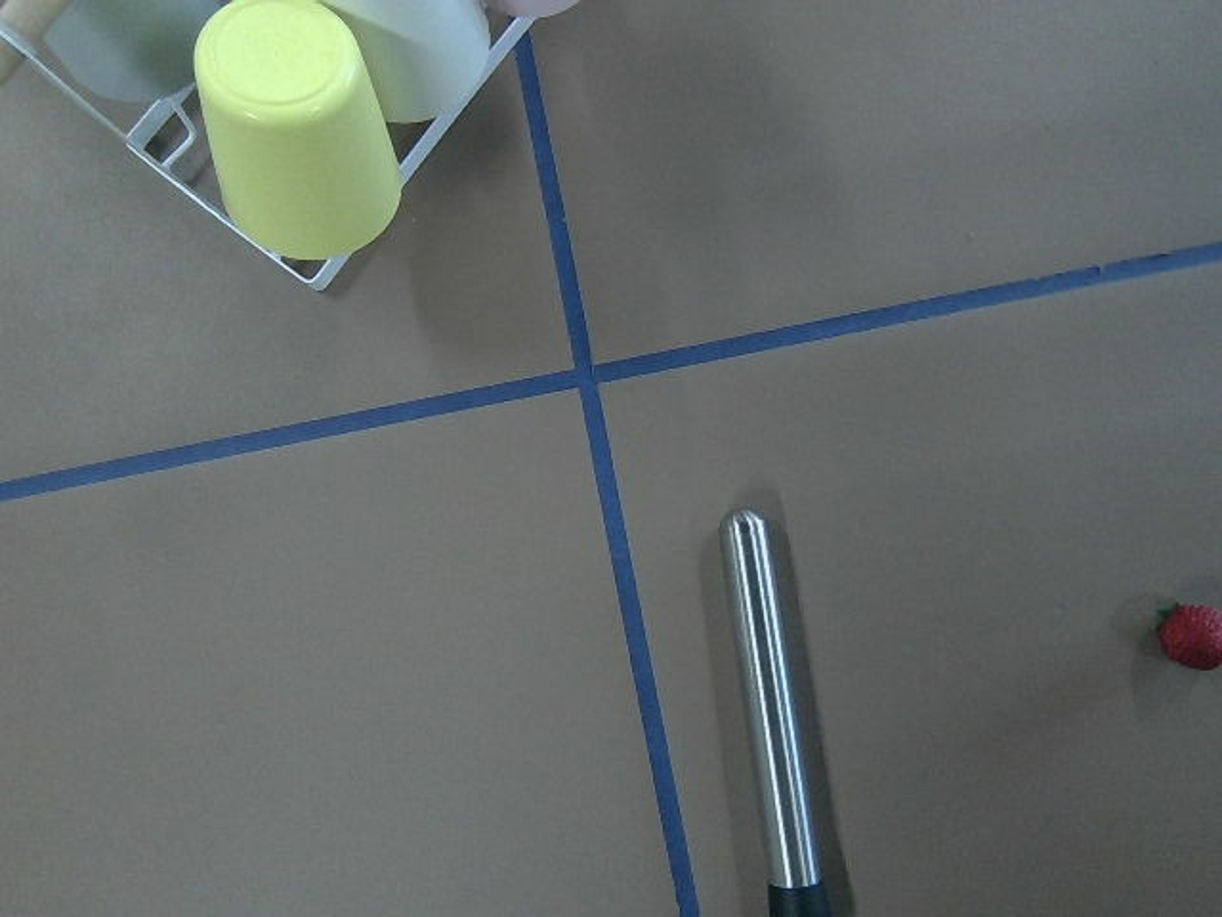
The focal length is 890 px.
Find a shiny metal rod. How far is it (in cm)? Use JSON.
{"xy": [783, 778], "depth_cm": 41.3}
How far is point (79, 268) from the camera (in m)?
0.470
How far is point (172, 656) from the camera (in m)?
0.447
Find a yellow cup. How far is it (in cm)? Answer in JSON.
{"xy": [302, 153], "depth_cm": 32.4}
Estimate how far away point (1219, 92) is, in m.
0.454
